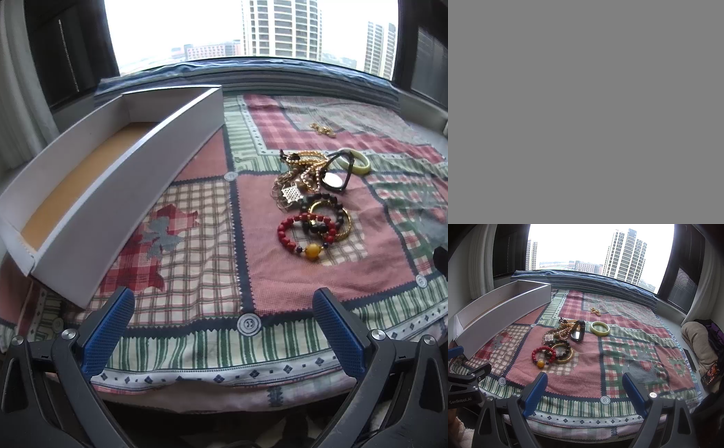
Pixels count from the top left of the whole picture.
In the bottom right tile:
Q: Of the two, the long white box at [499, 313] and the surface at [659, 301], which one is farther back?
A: The surface at [659, 301].
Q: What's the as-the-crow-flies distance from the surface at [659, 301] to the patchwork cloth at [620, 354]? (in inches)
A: 28.9 inches.
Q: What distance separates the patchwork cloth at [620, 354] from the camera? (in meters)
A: 0.318 meters.
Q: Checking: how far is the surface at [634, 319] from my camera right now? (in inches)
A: 20.1 inches.
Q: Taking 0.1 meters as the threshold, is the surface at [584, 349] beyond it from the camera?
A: Yes.
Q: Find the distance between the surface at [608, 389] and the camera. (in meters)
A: 0.237 meters.
